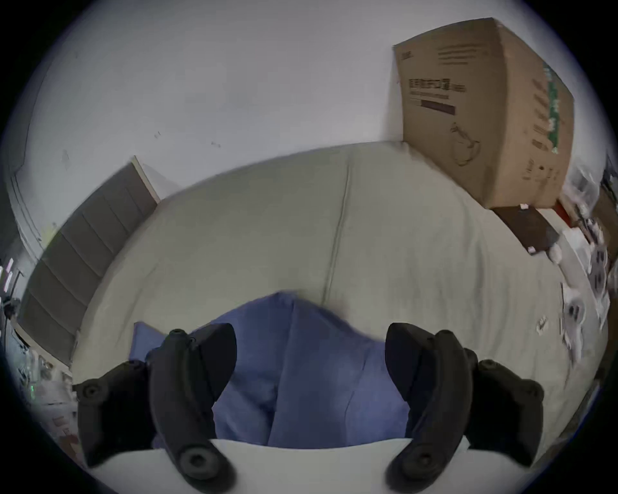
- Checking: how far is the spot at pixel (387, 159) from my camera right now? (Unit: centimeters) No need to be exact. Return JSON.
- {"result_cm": 54}
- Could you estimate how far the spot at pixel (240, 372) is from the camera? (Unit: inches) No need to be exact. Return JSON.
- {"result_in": 7}
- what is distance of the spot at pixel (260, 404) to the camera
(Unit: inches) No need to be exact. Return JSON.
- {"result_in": 6}
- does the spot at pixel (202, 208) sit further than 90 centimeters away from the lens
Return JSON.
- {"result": false}
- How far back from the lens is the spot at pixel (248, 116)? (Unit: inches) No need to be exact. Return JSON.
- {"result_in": 26}
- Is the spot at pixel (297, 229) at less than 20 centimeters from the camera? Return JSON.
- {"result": false}
